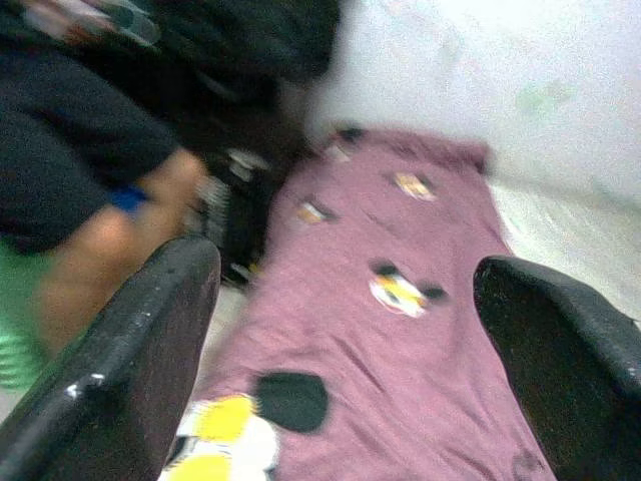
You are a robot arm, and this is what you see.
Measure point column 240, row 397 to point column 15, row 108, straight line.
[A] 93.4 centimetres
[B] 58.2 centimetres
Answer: [B] 58.2 centimetres
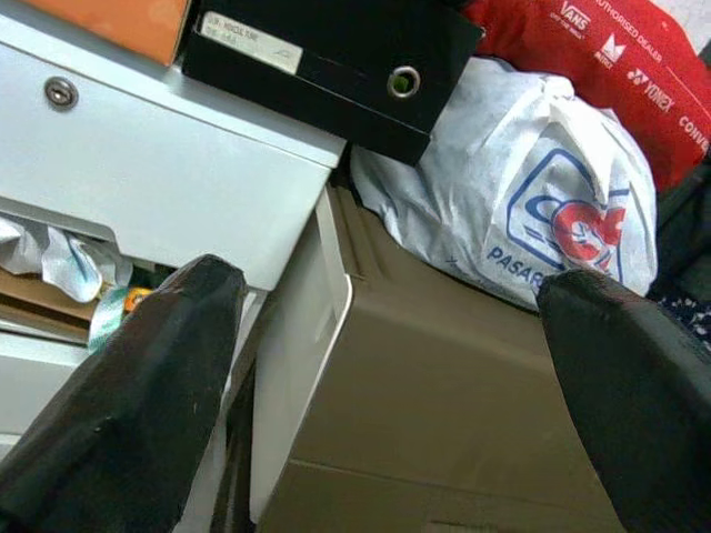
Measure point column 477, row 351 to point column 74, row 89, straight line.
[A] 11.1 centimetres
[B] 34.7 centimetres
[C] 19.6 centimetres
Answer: [B] 34.7 centimetres
